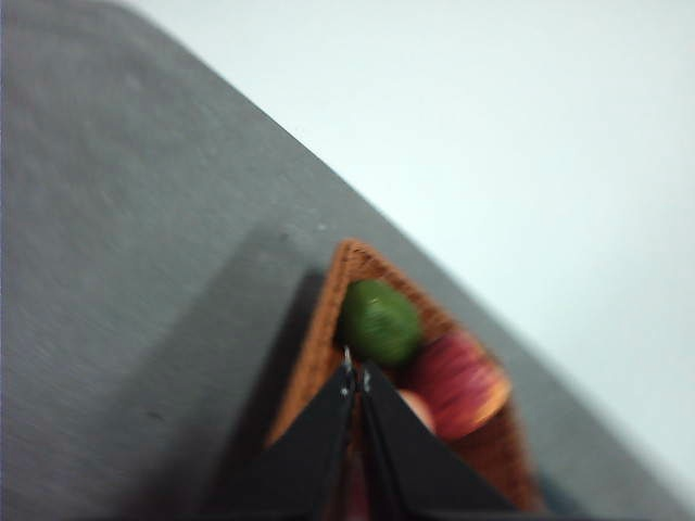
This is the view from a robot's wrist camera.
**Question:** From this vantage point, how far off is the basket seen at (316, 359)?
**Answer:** Approximately 26.0cm.

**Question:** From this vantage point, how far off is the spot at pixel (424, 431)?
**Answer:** Approximately 9.2cm.

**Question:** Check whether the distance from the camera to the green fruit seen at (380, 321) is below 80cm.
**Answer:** Yes.

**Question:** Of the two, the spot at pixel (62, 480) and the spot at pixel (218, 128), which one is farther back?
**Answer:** The spot at pixel (218, 128).

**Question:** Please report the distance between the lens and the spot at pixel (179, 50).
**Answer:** Approximately 64.9cm.

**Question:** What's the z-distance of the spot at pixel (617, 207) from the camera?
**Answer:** Approximately 71.9cm.

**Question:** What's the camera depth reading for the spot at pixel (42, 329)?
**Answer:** Approximately 23.9cm.

